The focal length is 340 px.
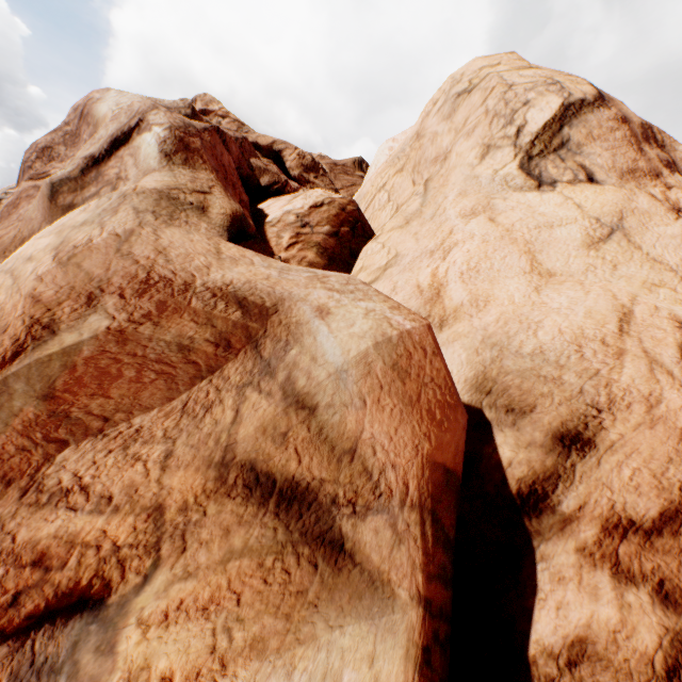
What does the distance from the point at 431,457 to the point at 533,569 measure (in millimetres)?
1838

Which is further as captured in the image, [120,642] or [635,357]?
[635,357]

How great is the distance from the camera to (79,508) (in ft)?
11.1

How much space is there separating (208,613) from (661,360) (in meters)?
5.63

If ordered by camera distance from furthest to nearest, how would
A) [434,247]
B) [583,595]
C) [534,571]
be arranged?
1. [434,247]
2. [534,571]
3. [583,595]

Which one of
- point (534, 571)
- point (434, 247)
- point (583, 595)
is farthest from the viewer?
point (434, 247)

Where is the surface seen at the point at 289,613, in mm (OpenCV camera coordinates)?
(-463, 2441, 3057)

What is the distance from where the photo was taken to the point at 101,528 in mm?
3324

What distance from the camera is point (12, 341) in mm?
3852

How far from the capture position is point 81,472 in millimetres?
3562

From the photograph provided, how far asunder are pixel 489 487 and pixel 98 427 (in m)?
4.46

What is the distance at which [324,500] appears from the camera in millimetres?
3381

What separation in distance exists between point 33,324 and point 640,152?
37.8 feet

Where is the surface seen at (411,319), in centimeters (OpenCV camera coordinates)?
(82, -25, 393)

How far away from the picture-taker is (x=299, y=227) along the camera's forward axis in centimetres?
839

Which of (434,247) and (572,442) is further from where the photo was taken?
(434,247)

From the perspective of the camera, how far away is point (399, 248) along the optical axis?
7254 millimetres

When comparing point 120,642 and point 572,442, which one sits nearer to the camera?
point 120,642

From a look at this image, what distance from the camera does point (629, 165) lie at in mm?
7316

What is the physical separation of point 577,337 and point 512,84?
7.94 m

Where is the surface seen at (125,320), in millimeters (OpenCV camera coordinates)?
(-2568, -247, 4059)

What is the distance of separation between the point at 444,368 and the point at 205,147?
7.40m

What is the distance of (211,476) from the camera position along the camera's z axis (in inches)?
140
